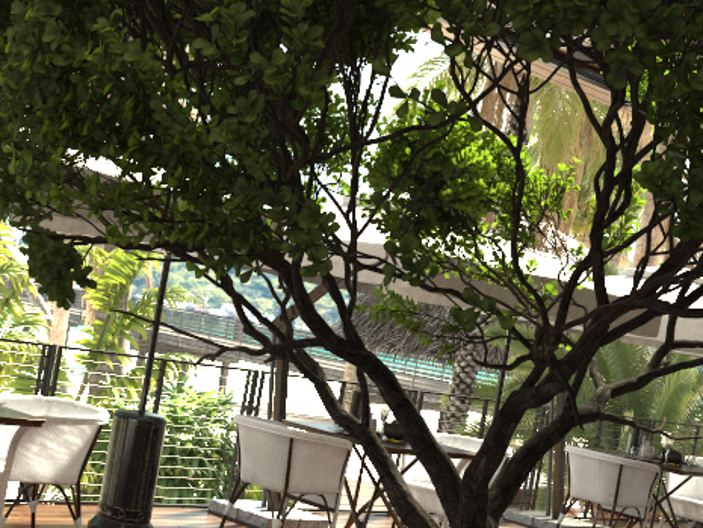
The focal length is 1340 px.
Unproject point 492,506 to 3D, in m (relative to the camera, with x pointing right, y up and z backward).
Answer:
(0.31, -0.54, -3.01)

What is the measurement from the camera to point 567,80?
7759 millimetres

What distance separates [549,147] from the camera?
15817 millimetres

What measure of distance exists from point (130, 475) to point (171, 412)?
764 cm

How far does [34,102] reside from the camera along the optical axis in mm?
2052

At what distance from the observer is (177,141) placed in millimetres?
1902

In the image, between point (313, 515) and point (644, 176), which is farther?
point (313, 515)

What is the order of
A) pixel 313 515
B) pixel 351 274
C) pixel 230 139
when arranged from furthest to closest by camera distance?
pixel 313 515, pixel 351 274, pixel 230 139

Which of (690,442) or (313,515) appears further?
(690,442)

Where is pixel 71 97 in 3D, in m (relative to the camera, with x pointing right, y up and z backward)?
(-0.42, 0.25, -2.00)

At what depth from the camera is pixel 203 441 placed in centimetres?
1495

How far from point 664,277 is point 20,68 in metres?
0.99

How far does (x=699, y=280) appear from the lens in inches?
424

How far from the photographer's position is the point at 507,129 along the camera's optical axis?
19.3 meters

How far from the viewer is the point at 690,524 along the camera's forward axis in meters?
11.9

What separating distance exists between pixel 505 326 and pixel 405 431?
1.16 meters

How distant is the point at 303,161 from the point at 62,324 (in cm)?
2952

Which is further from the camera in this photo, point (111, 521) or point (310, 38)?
point (111, 521)

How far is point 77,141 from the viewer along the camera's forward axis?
2.03 m

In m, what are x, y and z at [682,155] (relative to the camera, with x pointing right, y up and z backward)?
(0.40, 0.13, -1.72)

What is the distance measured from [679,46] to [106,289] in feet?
43.6

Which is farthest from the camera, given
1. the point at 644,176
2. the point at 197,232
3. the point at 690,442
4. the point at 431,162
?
the point at 690,442

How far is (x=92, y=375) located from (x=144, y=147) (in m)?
14.2
